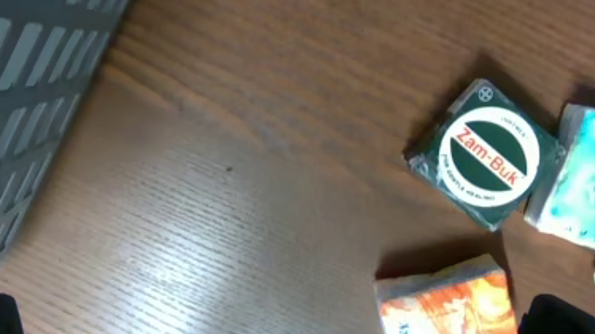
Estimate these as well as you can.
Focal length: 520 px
Q1. Could you work out the distance between the spot at pixel column 478, row 218 and the spot at pixel column 164, row 266? Measure in centimeters.
A1. 19.3

Q2. Could you work out the distance between the spot at pixel column 552, row 129 and the spot at pixel column 317, row 8? Measure in centimeters.
A2. 15.8

Q3. Could you work out the distance between the spot at pixel column 163, row 258 and the spot at pixel column 381, row 272? Measure in centimeters.
A3. 13.9

Q4. Does the gap between the lens and the spot at pixel column 552, row 129 exceed 60 centimetres? Write 1 for yes and 0 for no.
A4. 0

Q5. Work out how far the spot at pixel column 163, row 258 is from the camera's viewpoint. Measure in centimeters.
A5. 33.0

Q6. How far away does the spot at pixel column 317, row 8 sit from the point where this was shot? Measure in centimeters.
A6. 30.6

Q7. I need to know if the spot at pixel column 381, row 272 is closer than 70 centimetres to the camera. Write 1 for yes and 0 for no.
A7. 1

Q8. What's the camera's distance to the spot at pixel column 478, row 218? Measure in centimeters.
A8. 29.9

